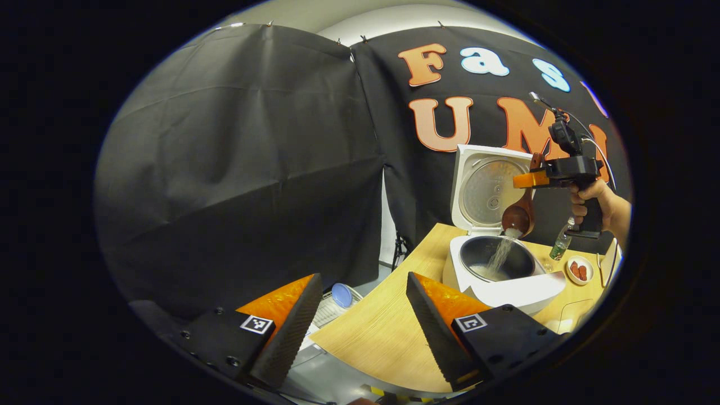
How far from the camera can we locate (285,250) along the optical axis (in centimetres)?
60.3

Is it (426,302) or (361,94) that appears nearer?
(426,302)

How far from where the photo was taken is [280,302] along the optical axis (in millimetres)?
90

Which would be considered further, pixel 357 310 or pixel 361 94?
pixel 361 94

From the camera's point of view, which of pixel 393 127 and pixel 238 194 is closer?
pixel 238 194

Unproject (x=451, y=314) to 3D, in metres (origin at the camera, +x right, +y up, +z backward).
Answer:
(0.052, -0.069, -0.076)

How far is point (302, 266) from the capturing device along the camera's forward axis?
0.69 metres

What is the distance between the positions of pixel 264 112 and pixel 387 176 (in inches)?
30.99

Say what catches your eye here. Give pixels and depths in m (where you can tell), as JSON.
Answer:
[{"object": "wooden spoon", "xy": [517, 215]}, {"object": "rice cooker", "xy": [503, 270], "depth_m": 0.369}]

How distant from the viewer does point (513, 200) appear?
0.35 m

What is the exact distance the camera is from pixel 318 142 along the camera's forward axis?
637 mm

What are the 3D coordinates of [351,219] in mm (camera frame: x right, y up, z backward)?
(-49, -64, -903)

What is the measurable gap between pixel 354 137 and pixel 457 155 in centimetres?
58.2

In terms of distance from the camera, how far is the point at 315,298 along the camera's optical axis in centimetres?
12.3

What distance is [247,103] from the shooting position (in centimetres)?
38.8

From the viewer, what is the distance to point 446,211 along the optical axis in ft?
2.92

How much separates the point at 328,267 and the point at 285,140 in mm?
683

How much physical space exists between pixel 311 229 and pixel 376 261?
2.704 feet
